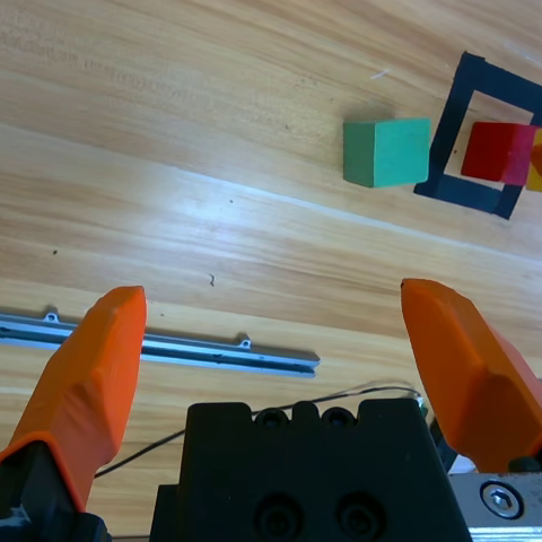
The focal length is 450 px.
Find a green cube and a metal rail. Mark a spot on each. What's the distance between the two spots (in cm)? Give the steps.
Green cube: at (386, 151), depth ≈ 27.5 cm
Metal rail: at (169, 344), depth ≈ 31.1 cm
Difference across the image ≈ 18.9 cm
Depth difference = 31.1 - 27.5 = 3.6 cm
Distance = √(difference across the image² + depth difference²) = √(18.9² + 3.6²) = 19.2 cm
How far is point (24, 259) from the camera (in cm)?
27.5
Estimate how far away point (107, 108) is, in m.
0.261
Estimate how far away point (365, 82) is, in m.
0.299
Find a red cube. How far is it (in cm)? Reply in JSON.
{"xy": [497, 151], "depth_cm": 31.2}
